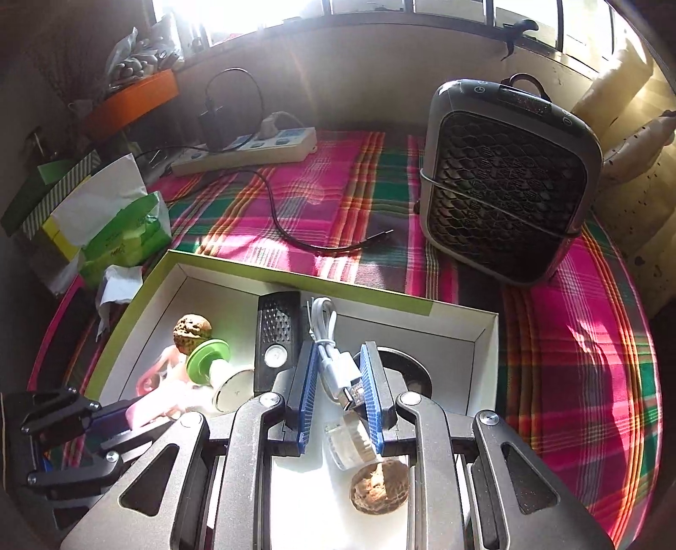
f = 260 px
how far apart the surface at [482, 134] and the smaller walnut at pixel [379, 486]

18.0 centimetres.

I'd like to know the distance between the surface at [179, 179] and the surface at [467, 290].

44.5 centimetres.

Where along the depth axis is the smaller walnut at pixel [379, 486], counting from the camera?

8.5 centimetres.

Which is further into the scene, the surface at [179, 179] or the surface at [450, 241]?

The surface at [179, 179].

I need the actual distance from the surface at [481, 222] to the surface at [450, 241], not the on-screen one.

2.9 centimetres.

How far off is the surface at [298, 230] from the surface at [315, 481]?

19.4 centimetres.

